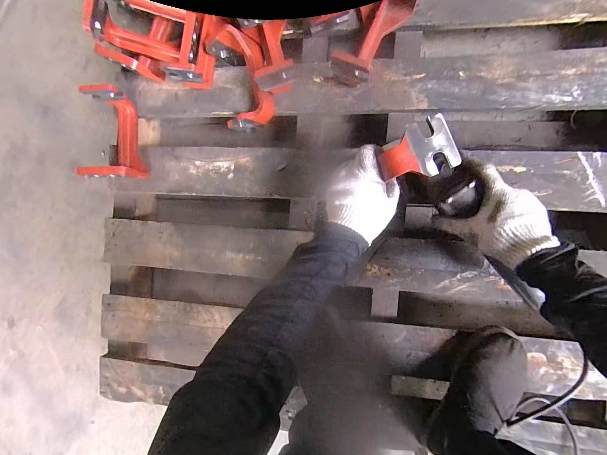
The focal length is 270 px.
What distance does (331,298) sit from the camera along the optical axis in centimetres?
53.0

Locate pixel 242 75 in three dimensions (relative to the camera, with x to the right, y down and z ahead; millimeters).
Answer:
(-124, -305, 537)

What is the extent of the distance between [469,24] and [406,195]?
0.323 meters

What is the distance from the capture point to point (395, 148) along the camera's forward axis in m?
0.342

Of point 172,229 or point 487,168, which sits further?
point 172,229

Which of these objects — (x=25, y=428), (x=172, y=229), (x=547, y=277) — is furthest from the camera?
(x=25, y=428)

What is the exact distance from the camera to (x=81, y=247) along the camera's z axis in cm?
72.5

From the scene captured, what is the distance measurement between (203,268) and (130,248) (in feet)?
0.583

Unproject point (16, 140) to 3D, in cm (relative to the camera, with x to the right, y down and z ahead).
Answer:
(-81.1, -24.7, 75.6)

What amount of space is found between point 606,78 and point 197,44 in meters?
0.717

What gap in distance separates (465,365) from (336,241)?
350 millimetres

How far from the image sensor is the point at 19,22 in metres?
0.727

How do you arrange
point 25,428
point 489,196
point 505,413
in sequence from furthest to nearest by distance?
point 25,428 → point 505,413 → point 489,196

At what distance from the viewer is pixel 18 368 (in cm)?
79.0

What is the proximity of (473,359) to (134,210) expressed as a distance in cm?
74.4

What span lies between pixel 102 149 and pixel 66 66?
24.2 cm

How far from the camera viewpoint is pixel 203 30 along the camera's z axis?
52.6cm

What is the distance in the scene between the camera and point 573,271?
0.281 metres

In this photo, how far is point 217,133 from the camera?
65.9cm

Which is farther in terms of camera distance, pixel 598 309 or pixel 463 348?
pixel 463 348

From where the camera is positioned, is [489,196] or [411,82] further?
[411,82]

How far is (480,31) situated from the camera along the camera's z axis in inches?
22.39

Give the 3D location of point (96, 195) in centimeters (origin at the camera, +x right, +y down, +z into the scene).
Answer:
(-54.1, -8.4, 70.1)
